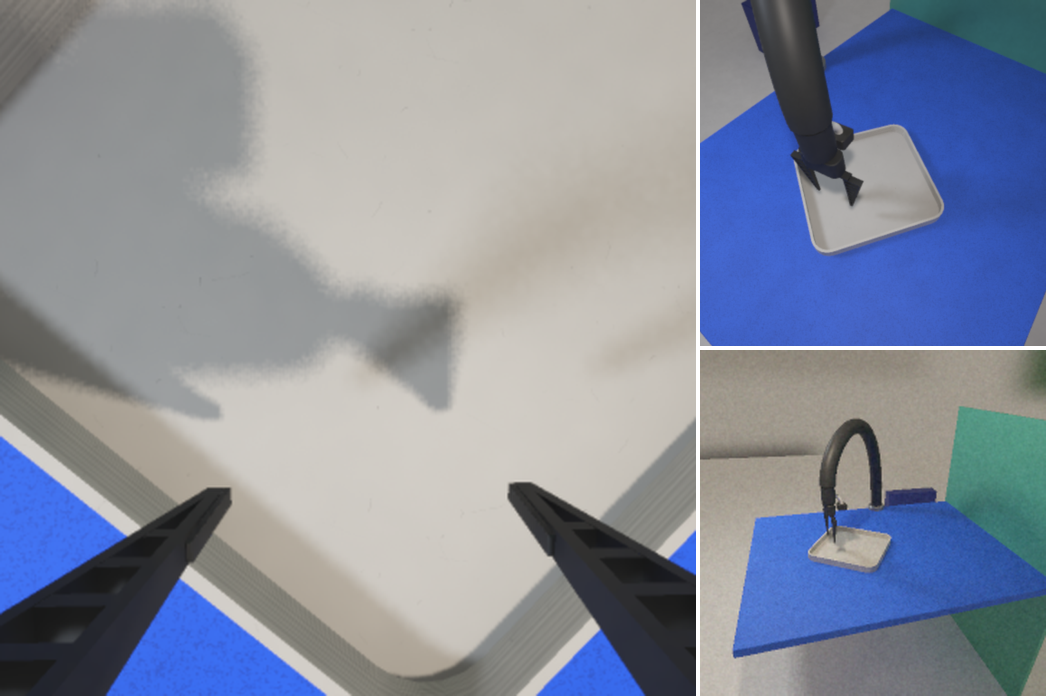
Say how far the tray at (383, 288) is from point (323, 579).
A: 11.0 centimetres
B: 16.4 centimetres

A

Say how far point (196, 645) is from point (559, 189).
A: 21.6 centimetres
B: 13.1 centimetres

A

Say how far point (486, 407) is from point (461, 564).
A: 15.6 centimetres
B: 6.1 centimetres
C: 9.8 centimetres

B

Say how far point (496, 576) is from point (57, 154).
A: 21.6 centimetres
B: 31.4 centimetres
C: 66.6 centimetres
D: 45.7 centimetres

A

